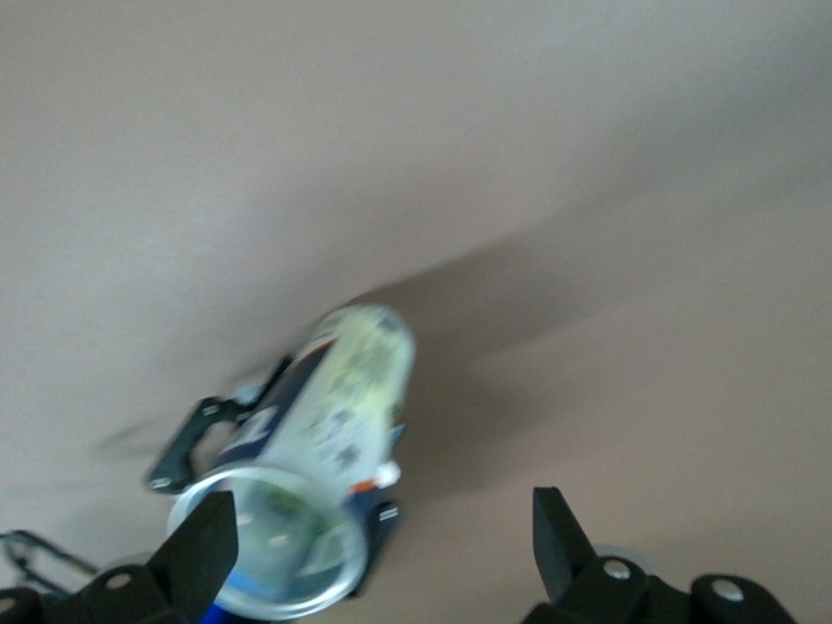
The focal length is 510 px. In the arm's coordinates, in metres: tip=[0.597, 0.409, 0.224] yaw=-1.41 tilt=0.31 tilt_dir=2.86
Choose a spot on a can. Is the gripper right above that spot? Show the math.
Can: pixel (313, 445)
Where the gripper would land: (441, 281)
Gap right in the picture ≈ -0.037 m
Gap up in the picture ≈ -0.012 m
Picture right, in the arm's axes = (cos(yaw), sin(yaw)) = (cos(-1.41), sin(-1.41)) = (0.160, -0.987)
Picture up, in the arm's axes = (-sin(yaw), cos(yaw)) = (0.987, 0.160)
Move = gap right × picture right + gap up × picture up = -0.037 × (0.160, -0.987) + (-0.012) × (0.987, 0.160) = (-0.018, 0.035) m
Goal = tip + move = (0.597, 0.409) + (-0.018, 0.035) = (0.579, 0.444) m
Distance to move = √((-0.018)² + 0.035²) = 0.039 m
Lined up (within 0.02 m)? 0.039 ≥ 0.02, so no
